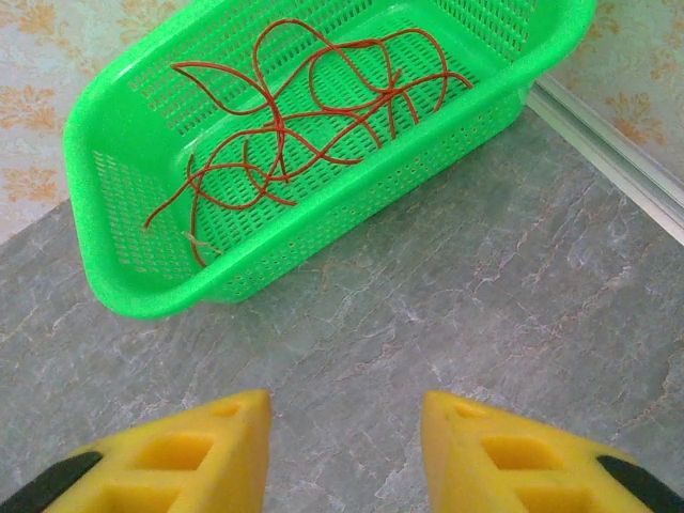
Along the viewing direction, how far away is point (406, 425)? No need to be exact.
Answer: 0.27 metres
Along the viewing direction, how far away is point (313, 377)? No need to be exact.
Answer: 0.30 metres
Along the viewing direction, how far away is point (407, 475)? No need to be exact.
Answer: 0.26 metres
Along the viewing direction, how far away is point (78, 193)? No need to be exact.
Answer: 0.32 metres
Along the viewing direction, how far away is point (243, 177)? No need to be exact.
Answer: 0.40 metres
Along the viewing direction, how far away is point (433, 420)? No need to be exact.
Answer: 0.08 metres
